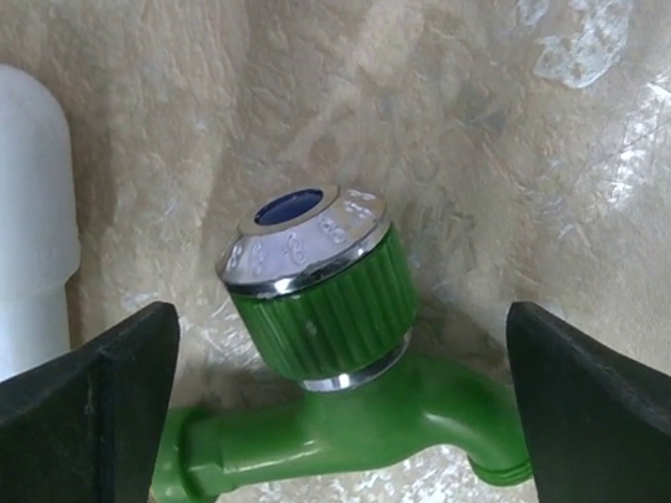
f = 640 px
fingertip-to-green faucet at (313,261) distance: 3.2cm
